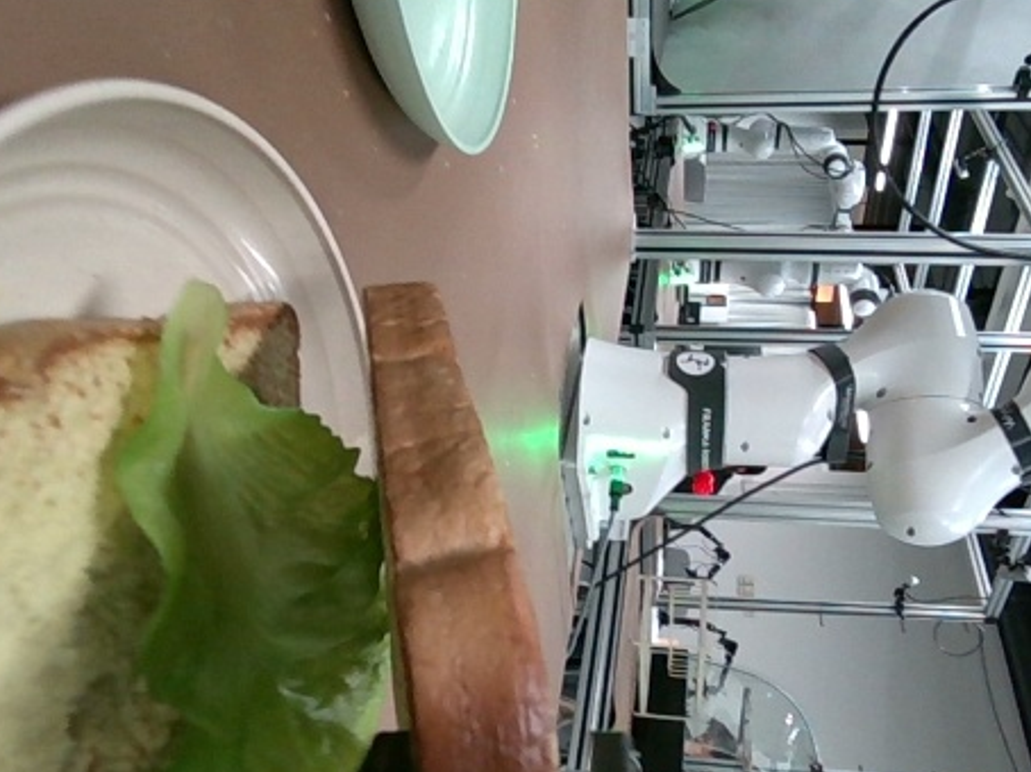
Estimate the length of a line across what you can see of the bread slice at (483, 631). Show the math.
Real span ≈ 1.9 cm
Edge pixels: (395, 639), (537, 627)
Apparent span = √((537 - 395)² + (639 - 627)²) = 143 px
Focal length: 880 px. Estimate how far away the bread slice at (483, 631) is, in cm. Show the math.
Distance from the camera = focal length × real span / apparent span = 880 × 1.9 / 143 = 11.7 cm
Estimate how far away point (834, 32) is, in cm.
215.2
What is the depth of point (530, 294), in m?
0.647
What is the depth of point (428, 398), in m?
0.151
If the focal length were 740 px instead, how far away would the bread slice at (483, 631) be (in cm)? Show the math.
Distance from the camera = focal length × real span / apparent span = 740 × 1.9 / 143 = 9.8 cm
